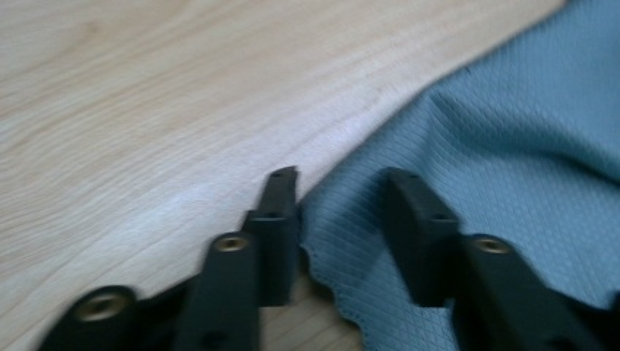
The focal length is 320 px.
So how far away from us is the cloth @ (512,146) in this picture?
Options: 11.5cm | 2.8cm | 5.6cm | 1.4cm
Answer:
11.5cm
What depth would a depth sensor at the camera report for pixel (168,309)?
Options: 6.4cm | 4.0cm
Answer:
6.4cm
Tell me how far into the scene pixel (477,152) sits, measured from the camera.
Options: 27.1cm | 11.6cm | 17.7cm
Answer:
11.6cm
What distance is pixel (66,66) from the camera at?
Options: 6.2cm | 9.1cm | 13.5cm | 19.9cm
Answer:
13.5cm
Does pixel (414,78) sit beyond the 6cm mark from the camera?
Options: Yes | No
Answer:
Yes
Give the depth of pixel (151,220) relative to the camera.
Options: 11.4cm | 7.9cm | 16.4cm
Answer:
11.4cm
